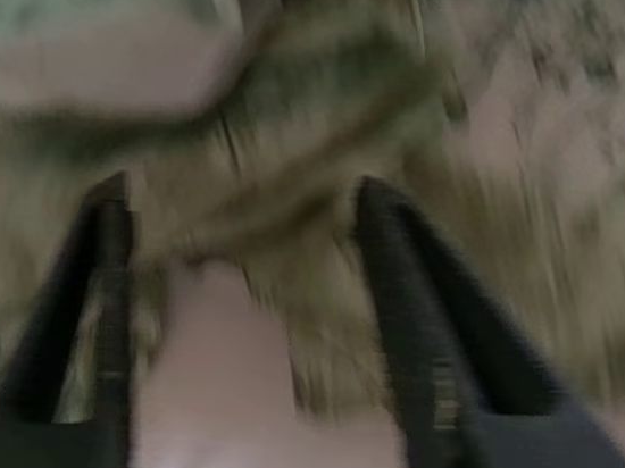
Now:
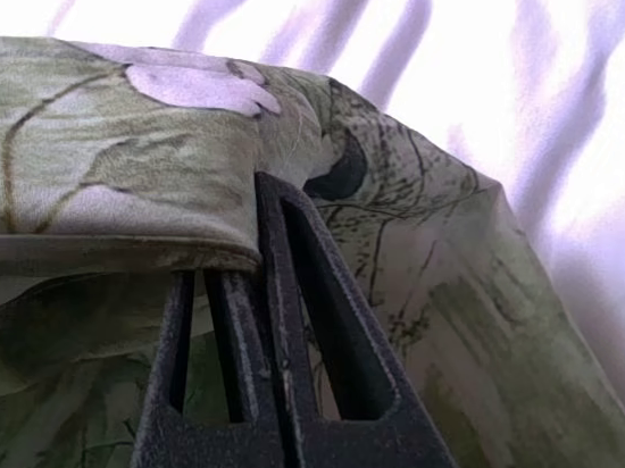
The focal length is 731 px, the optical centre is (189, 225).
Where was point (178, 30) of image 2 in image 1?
out of view
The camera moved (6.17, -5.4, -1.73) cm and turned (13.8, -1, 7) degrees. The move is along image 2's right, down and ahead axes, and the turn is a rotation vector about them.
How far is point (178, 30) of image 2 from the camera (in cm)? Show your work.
Match in image 1: out of view, so can't triangulate
Depth by eye ≈ 27.3 cm
